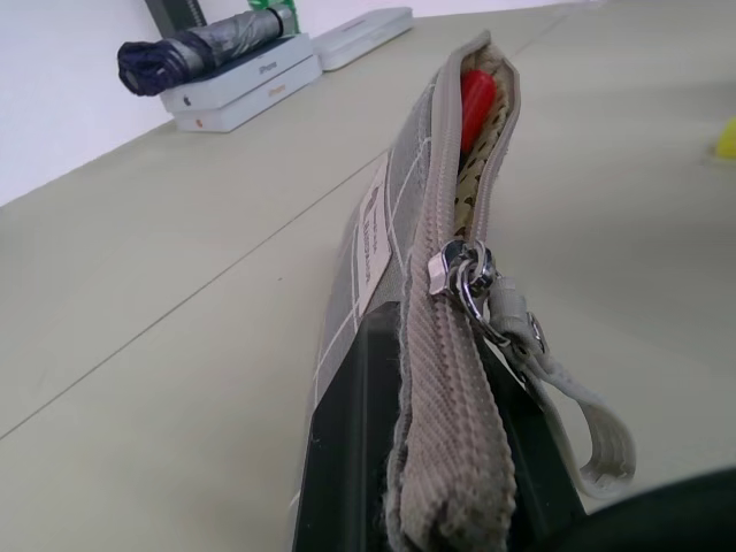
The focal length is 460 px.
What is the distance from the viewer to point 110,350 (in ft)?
0.82

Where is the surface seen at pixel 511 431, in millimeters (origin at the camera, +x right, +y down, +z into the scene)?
(20, 21, 62)

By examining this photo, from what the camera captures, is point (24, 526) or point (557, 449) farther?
point (24, 526)

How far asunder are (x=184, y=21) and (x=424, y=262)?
3.132 ft

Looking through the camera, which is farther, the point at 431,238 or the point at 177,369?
the point at 177,369

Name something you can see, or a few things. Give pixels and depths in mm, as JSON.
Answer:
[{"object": "red marker", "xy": [477, 96], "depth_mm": 127}]

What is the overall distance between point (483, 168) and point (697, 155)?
21.2 cm

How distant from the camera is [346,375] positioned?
2.72 inches

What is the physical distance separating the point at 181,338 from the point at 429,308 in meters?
0.20

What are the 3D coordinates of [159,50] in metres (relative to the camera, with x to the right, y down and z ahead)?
(-0.220, -0.244, 0.477)

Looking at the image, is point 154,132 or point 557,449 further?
point 154,132

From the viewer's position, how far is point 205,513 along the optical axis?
156 mm

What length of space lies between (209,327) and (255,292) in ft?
0.10

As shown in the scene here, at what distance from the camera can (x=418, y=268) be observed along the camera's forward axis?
7.9 centimetres

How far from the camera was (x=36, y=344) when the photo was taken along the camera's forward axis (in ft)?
0.89

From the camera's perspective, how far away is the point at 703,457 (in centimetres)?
12.5

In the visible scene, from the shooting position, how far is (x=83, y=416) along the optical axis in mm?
213

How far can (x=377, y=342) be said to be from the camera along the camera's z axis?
0.234ft
